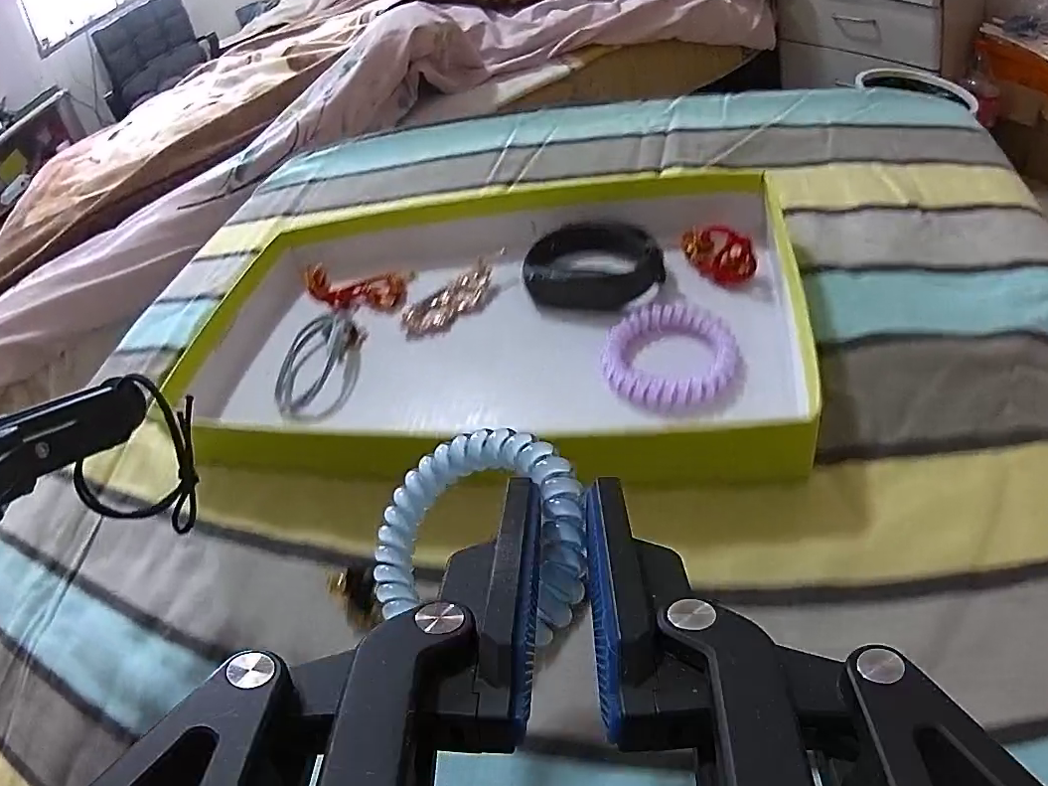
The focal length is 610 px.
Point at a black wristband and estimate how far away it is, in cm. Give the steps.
Position in the image: (552, 284)
Edge pixels: (524, 266), (664, 266)
Span in the image = 664 - 524 = 140 px
True span: about 6.3 cm
Distance from the camera = focal length * true span / span in the image = 610 * 6.3 / 140 = 27.4 cm
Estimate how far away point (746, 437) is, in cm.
17.6
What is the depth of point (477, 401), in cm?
24.6
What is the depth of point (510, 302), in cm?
28.9
